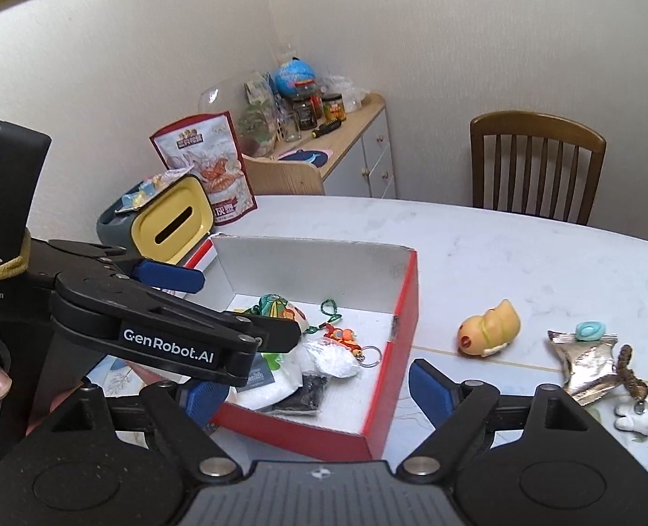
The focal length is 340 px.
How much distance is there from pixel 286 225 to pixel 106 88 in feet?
1.748

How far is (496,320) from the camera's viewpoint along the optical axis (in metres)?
0.352

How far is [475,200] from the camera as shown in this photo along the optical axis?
1.175 metres

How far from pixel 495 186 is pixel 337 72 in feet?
2.371

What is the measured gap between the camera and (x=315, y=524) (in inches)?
1.54

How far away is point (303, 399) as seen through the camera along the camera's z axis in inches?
14.06

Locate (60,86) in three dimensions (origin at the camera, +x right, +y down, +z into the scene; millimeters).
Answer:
(-541, -375, 476)

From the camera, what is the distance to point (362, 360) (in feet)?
1.329

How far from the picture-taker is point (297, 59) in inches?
44.67

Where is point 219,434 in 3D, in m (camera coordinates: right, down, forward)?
(-0.128, 0.209, 0.364)

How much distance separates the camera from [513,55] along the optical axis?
811 millimetres

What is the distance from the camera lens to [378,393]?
0.256 meters

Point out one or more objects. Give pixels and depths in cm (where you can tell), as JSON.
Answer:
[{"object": "desk", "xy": [532, 260], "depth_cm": 46.3}, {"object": "crumpled foil wrapper", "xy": [585, 362], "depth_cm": 29.0}, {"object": "yellow toy", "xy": [493, 329], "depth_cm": 34.9}, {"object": "keychain", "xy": [346, 339], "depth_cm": 42.7}, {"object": "white pouch", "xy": [272, 384], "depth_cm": 36.1}, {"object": "green-and-orange toy", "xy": [277, 308]}]

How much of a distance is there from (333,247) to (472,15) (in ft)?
3.172

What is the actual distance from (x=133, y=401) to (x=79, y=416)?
0.053ft

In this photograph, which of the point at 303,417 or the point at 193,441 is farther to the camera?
the point at 303,417

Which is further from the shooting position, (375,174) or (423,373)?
(375,174)

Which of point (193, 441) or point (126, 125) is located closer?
point (193, 441)
